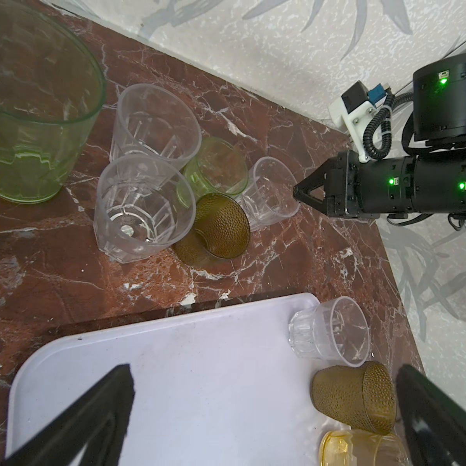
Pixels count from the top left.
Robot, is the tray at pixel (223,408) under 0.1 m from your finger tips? Nope
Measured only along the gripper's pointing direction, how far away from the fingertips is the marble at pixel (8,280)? 12.5 cm
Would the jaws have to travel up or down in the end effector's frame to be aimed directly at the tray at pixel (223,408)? Down
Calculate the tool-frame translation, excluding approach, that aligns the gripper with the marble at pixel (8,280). 22.1 cm left and 4.8 cm down
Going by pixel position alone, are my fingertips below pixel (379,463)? Nope
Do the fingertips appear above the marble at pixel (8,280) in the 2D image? Nope
